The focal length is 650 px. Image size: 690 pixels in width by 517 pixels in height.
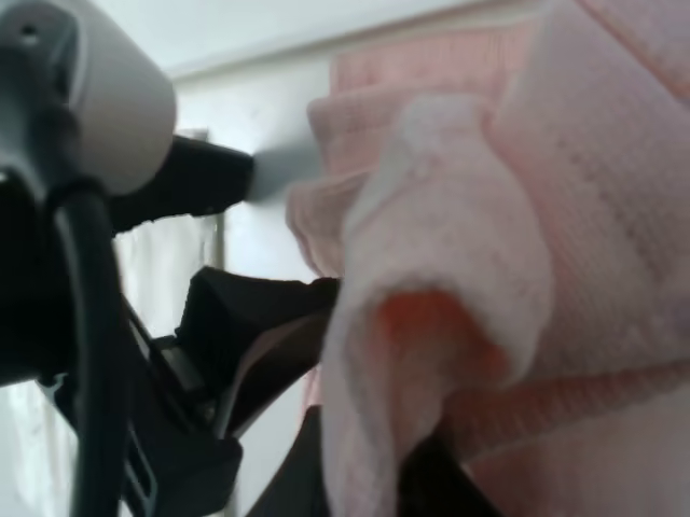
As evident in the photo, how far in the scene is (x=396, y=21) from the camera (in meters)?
0.21

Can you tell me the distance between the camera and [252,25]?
255mm

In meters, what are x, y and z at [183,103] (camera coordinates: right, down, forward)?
(-0.072, -0.069, 0.290)

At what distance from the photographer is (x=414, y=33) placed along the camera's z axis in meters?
0.21

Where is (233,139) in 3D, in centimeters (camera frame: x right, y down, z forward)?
(-4.7, -5.0, 27.2)

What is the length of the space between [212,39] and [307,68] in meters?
0.06

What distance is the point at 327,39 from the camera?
0.23 m

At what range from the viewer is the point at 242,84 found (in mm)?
264

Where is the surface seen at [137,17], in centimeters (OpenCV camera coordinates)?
(-9.8, -11.3, 30.8)

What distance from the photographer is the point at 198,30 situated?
27.7 cm

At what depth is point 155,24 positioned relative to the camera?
0.30 metres

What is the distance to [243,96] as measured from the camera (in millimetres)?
264

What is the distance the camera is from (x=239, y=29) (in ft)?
0.85
